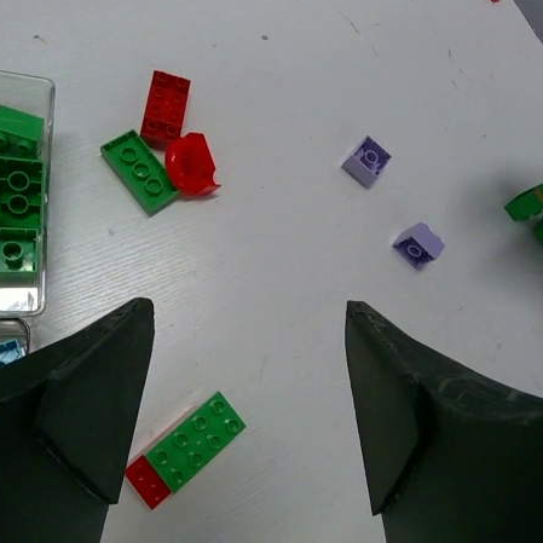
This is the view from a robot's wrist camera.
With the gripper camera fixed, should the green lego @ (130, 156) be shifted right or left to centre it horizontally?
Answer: right
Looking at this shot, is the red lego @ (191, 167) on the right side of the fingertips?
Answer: No.
